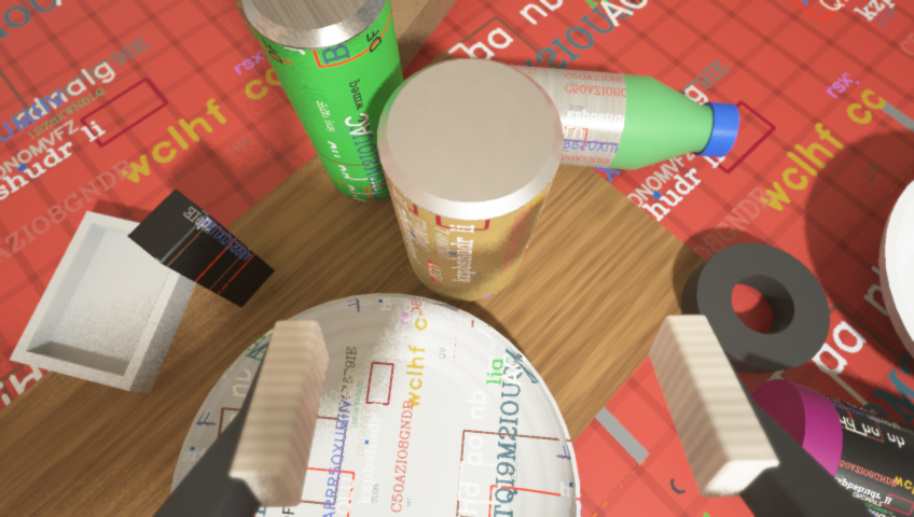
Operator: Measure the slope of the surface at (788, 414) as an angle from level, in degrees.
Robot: 90
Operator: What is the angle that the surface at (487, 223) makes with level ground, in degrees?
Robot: 89
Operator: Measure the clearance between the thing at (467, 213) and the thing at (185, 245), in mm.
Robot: 76
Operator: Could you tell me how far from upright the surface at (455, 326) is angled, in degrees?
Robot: 50
